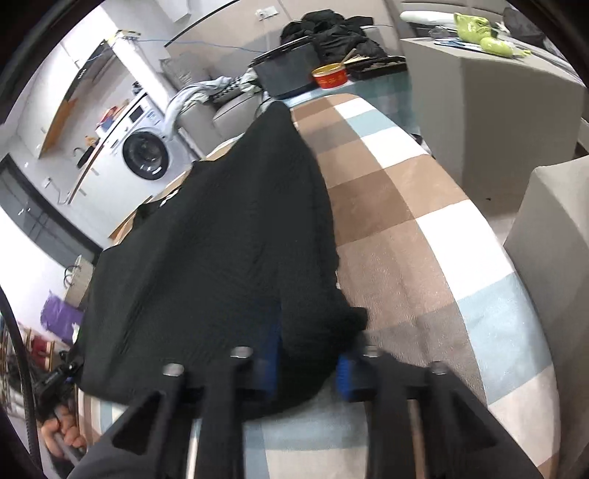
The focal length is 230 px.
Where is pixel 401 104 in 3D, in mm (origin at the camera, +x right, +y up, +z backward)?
(379, 569, -664)

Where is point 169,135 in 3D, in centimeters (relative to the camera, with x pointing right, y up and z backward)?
(-94.2, 82.8, -122.2)

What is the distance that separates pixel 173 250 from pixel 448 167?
66.3 centimetres

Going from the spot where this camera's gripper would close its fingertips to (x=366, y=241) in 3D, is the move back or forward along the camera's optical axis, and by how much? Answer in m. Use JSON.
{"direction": "forward", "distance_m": 0.032}

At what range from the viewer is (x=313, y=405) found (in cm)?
11.3

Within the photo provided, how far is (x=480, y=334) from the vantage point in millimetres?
93

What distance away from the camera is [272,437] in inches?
4.34

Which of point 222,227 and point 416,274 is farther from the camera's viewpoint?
point 222,227

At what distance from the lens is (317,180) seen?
202 mm

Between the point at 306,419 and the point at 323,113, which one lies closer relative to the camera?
the point at 306,419

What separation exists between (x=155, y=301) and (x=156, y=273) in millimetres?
30

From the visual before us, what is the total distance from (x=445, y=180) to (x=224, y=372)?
20.3 cm

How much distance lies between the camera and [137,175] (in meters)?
1.56

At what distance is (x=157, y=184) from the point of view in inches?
69.65

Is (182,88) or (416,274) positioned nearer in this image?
(416,274)

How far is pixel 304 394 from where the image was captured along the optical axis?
0.378 feet

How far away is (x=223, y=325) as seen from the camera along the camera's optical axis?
0.15m

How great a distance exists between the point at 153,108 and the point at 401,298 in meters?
1.97

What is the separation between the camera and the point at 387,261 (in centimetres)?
14.6

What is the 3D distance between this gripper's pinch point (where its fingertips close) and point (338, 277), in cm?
4.1

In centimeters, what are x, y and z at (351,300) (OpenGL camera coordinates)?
(3.2, -3.2, -14.3)

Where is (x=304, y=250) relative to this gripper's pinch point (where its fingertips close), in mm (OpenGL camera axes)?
(0, 38, -30)

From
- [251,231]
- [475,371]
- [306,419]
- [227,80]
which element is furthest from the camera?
[227,80]

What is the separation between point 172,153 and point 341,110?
73.37 inches

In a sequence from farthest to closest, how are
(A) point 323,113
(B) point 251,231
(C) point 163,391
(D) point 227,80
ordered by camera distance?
1. (D) point 227,80
2. (A) point 323,113
3. (B) point 251,231
4. (C) point 163,391

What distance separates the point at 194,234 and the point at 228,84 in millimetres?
1602

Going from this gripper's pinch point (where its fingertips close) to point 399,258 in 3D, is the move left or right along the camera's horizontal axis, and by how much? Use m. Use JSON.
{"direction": "right", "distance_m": 0.065}
